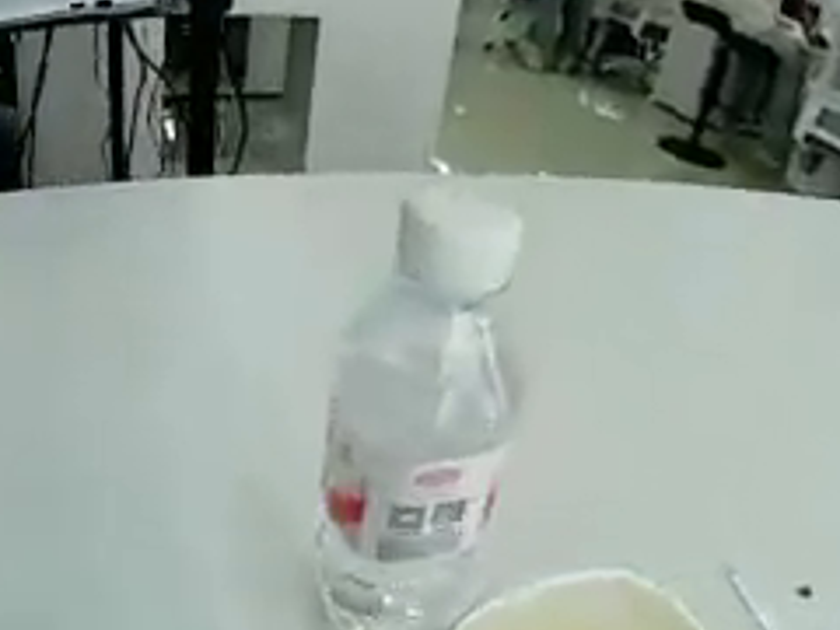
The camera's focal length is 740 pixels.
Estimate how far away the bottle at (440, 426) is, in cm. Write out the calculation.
Actual span ≈ 5.8 cm
Edge pixels: (327, 410), (514, 437)
Span in pixels = √((514 - 327)² + (437 - 410)²) = 189 px
Depth = focal length · actual span / span in pixels = 740 · 5.8 / 189 = 22.7 cm
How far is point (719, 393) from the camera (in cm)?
47.0
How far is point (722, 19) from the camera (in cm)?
328.4
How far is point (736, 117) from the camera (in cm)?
355.5
